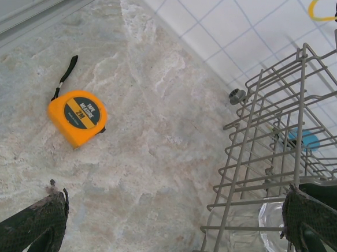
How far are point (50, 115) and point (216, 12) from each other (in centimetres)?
33.9

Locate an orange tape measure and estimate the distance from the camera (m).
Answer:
[77, 116], 0.260 m

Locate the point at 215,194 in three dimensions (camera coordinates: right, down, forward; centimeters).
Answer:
(7.5, 11.0, 36.2)

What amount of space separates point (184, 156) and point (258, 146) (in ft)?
0.609

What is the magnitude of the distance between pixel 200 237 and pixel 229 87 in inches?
13.11

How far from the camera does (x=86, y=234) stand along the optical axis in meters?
0.242

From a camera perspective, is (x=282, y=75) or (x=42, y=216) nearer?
(x=42, y=216)

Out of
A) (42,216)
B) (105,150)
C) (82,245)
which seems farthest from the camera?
(105,150)

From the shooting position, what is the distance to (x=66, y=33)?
313mm

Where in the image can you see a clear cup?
(272,215)

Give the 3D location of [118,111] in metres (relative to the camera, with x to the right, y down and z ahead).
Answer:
(-0.070, -0.020, 0.316)

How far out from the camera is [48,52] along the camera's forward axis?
28.9cm

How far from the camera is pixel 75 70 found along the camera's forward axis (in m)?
0.302

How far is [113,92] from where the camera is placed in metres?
0.323

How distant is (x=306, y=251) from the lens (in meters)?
0.080

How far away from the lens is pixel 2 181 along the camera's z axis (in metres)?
0.218

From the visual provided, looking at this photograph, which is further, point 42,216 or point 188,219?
point 188,219

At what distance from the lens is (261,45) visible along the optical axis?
0.426 m

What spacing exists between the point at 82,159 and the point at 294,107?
0.433 m
